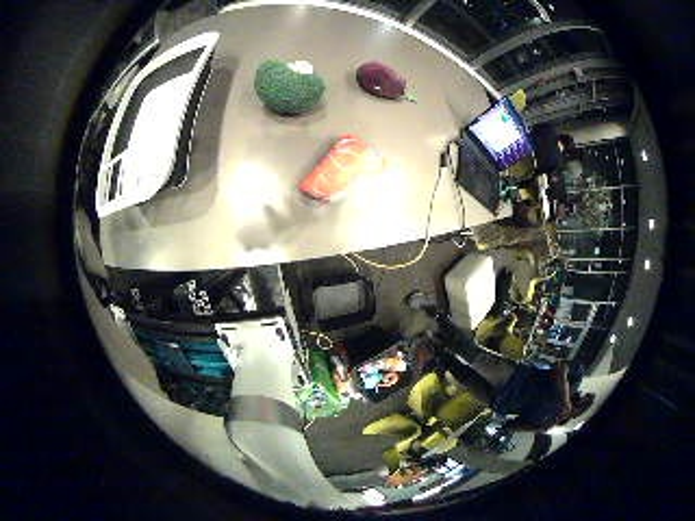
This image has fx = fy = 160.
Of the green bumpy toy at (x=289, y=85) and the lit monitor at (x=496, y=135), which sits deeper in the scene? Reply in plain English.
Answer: As for the green bumpy toy at (x=289, y=85) and the lit monitor at (x=496, y=135), the farther away is the lit monitor.
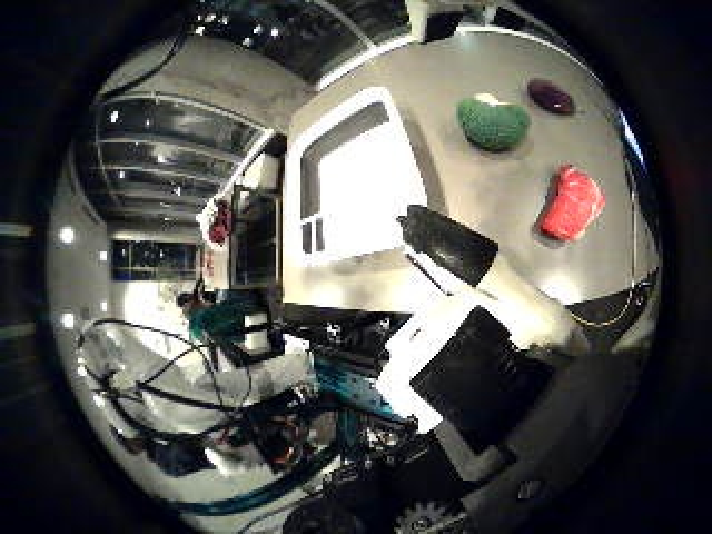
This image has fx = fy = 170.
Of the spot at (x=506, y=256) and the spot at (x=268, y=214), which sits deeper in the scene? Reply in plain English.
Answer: As for the spot at (x=506, y=256) and the spot at (x=268, y=214), the farther away is the spot at (x=268, y=214).
